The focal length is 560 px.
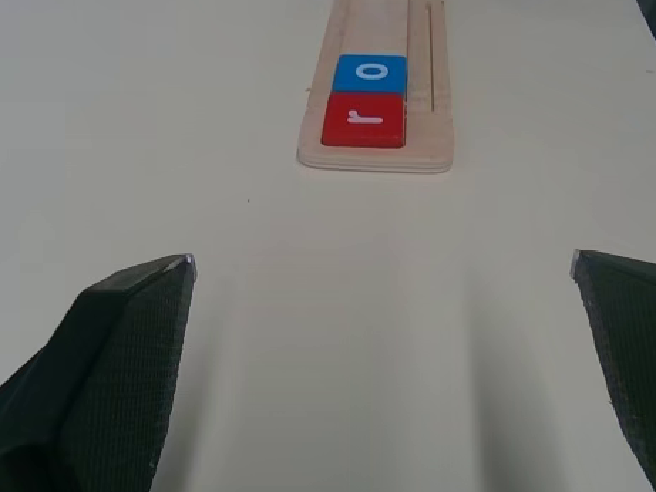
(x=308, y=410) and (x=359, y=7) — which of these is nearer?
(x=308, y=410)

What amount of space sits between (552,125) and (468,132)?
33 millimetres

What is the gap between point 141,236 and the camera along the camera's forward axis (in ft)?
0.59

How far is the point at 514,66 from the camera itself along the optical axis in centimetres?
24.2

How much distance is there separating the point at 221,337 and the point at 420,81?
0.13 meters

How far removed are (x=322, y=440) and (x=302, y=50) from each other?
185 mm

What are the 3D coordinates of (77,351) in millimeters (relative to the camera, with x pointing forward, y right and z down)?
(67, -30, 13)

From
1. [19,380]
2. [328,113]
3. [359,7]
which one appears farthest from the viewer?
[359,7]

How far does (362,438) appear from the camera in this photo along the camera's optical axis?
13.5cm

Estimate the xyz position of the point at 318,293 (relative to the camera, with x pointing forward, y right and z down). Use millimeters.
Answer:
(163, -3, 14)

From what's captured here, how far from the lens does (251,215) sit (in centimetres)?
18.7

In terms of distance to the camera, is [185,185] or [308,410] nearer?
[308,410]

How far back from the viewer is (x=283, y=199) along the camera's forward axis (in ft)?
0.63

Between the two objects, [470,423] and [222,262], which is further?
[222,262]

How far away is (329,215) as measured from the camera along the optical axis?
0.607ft

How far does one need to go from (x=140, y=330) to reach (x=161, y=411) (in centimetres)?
1.6

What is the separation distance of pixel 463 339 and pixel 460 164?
7.4cm

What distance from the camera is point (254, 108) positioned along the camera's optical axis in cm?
22.8

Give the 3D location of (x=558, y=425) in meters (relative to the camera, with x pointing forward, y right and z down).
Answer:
(0.134, 0.055, 0.043)

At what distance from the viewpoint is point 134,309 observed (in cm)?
7.8

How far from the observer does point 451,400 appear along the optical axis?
14.0 centimetres

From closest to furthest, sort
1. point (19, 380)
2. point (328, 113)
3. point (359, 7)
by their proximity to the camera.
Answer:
point (19, 380) → point (328, 113) → point (359, 7)

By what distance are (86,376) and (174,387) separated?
0.03 meters
